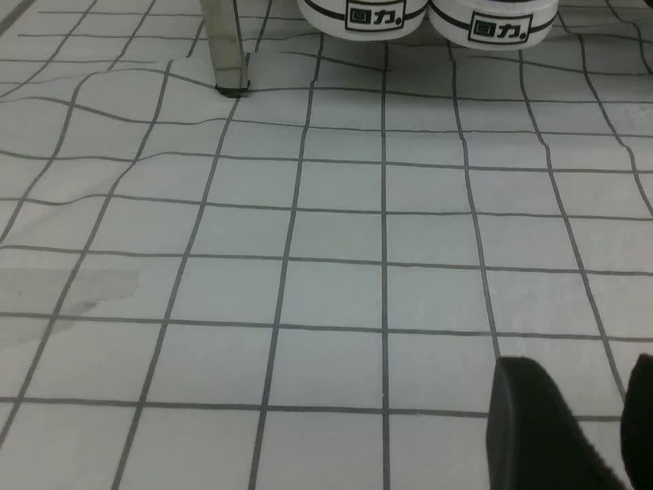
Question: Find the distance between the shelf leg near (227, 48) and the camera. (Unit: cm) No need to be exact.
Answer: 39 cm.

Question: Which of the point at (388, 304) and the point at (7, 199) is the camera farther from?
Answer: The point at (7, 199).

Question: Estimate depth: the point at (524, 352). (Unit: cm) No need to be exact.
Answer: 26 cm.

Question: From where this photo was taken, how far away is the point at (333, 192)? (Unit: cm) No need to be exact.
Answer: 34 cm.

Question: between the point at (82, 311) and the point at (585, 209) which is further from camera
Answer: The point at (585, 209).

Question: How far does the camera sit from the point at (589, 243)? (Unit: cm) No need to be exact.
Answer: 31 cm.

